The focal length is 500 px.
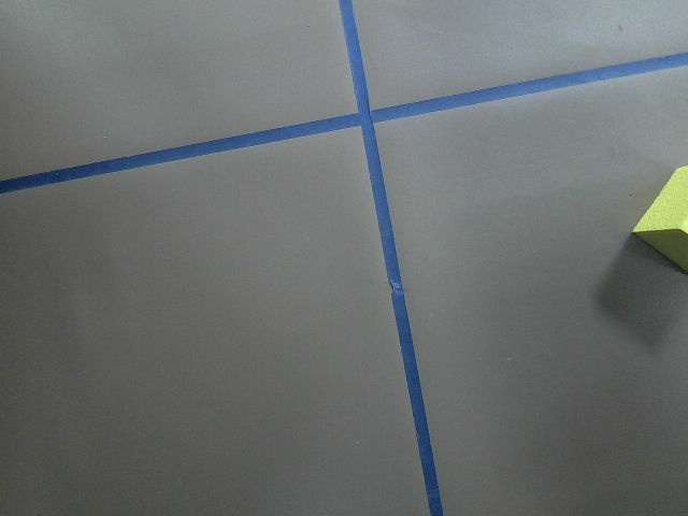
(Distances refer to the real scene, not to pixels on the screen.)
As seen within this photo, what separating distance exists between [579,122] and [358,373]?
25.9 centimetres

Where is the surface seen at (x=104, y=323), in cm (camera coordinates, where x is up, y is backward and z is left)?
(-5.0, -39.9, 19.1)

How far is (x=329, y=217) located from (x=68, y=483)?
0.300 metres

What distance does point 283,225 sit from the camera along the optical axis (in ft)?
1.291

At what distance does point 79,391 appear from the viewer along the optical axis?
40.0 cm

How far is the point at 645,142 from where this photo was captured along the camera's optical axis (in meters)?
0.383

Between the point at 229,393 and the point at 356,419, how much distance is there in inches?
4.03

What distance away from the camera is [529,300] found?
38.8 cm

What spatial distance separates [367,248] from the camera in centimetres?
39.2

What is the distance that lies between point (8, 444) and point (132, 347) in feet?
0.430

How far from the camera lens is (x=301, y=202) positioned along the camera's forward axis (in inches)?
15.47

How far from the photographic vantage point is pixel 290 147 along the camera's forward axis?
0.393 meters

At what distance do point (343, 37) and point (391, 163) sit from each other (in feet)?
0.347

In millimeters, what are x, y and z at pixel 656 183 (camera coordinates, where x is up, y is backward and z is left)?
(60, -383, -239)

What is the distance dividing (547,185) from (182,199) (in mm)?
286

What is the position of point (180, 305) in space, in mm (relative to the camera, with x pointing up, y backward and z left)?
(-36, -397, 130)

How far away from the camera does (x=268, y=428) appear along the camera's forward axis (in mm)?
396

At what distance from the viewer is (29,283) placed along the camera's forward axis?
0.401 metres
